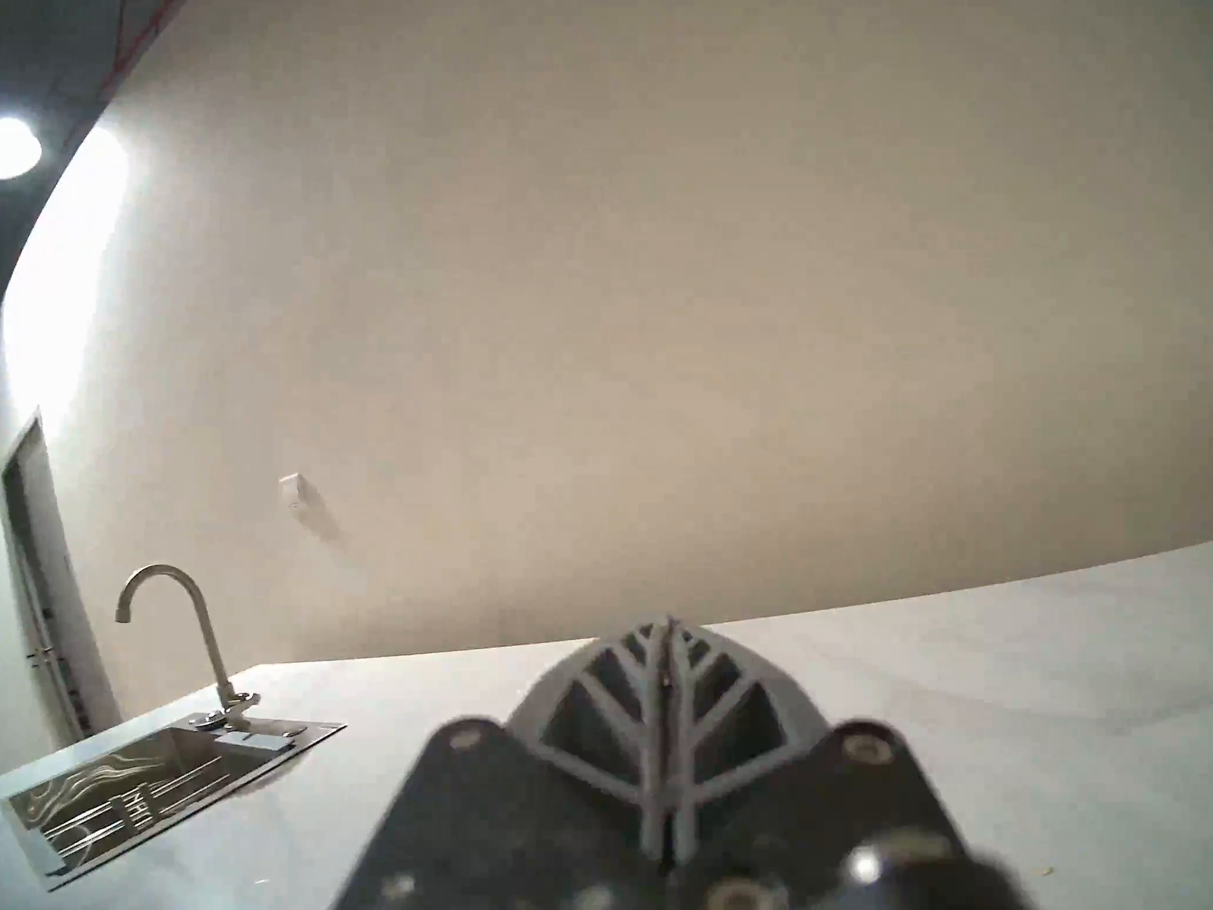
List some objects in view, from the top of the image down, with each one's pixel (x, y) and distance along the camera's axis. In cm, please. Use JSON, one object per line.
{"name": "white wall socket", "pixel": [291, 487], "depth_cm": 128.2}
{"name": "metal faucet", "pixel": [233, 703], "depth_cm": 79.8}

